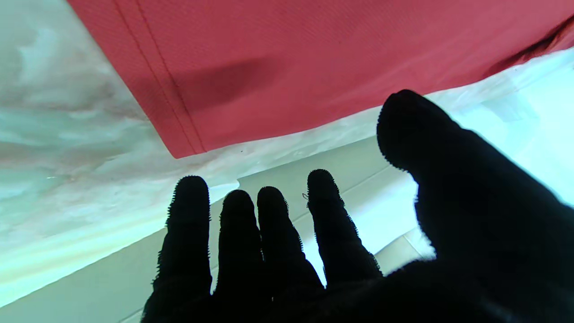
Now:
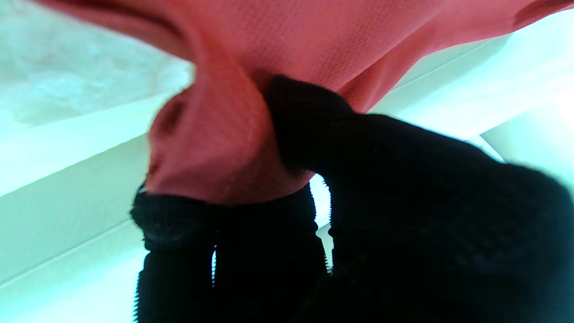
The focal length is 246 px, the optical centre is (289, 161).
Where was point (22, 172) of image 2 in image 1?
[36, 276]
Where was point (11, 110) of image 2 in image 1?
[39, 228]
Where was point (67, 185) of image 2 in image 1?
[74, 288]
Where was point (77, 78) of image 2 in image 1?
[97, 204]
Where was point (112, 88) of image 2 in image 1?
[122, 205]
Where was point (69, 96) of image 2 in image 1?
[87, 215]
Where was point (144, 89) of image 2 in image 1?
[147, 202]
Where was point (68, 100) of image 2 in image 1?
[85, 217]
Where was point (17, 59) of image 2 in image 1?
[57, 202]
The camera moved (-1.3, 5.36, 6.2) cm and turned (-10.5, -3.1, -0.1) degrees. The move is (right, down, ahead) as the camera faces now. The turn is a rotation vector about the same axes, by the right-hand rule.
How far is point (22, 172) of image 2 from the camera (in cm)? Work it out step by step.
Same point in image 1: (36, 276)
Lens distortion: too large to triangulate
Depth ≈ 18.7 cm
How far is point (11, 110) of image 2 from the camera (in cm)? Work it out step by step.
Same point in image 1: (39, 228)
Lens distortion: too large to triangulate
Depth ≈ 16.7 cm
